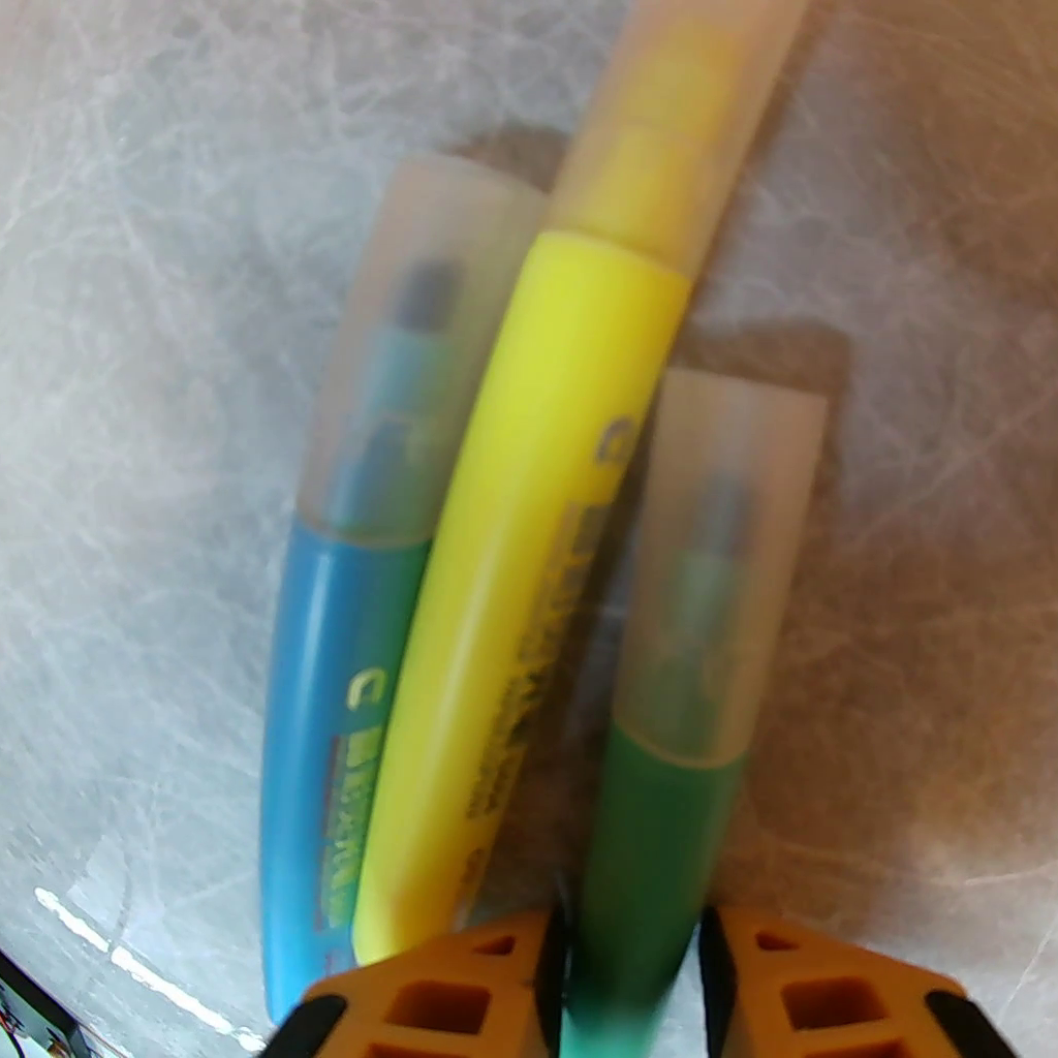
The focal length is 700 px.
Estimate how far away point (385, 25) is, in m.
0.056
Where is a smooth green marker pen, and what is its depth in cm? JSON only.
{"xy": [737, 446], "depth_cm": 6.1}
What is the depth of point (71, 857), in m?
0.102
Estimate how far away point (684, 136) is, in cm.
5.4
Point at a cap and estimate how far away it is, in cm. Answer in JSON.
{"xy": [457, 225], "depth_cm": 5.8}
